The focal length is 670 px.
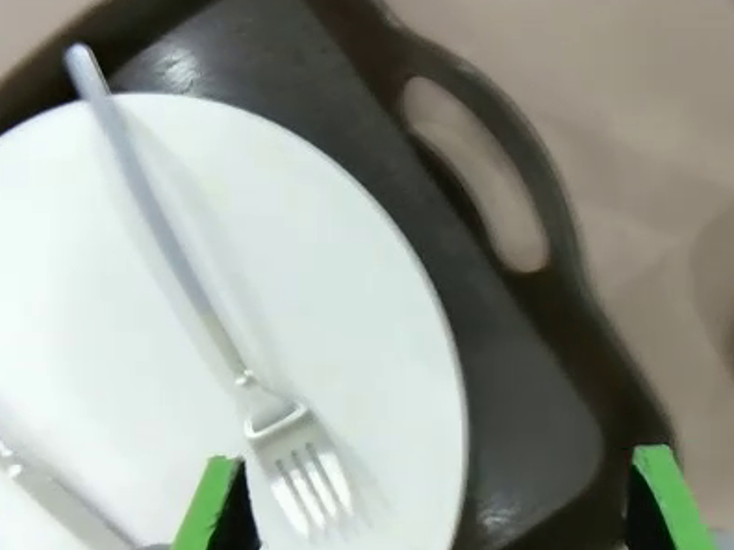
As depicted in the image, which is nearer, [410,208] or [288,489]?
[288,489]

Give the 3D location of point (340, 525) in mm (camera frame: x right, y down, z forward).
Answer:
(-11, 90, 233)

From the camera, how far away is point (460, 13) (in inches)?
10.23

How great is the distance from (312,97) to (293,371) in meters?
0.107

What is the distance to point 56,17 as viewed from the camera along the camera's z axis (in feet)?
0.897

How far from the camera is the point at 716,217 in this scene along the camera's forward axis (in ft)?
0.812

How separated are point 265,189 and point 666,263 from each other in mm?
157

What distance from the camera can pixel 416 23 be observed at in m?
0.260

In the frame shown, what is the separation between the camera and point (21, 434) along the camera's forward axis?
0.805 feet

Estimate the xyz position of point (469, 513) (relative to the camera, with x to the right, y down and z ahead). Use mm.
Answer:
(39, 92, 246)

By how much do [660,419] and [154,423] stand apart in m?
0.187

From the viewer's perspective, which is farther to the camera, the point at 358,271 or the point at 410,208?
the point at 410,208

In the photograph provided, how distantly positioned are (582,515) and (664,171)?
142 mm

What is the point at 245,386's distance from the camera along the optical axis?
0.784 feet

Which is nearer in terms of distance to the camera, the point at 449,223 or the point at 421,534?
the point at 421,534

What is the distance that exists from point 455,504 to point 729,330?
0.431 ft

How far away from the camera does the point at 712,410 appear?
0.797 feet

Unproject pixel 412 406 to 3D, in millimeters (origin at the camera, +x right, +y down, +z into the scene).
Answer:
(15, 45, 229)

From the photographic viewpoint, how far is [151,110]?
9.40 inches

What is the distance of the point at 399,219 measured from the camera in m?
0.255

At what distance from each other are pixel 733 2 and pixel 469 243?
165mm
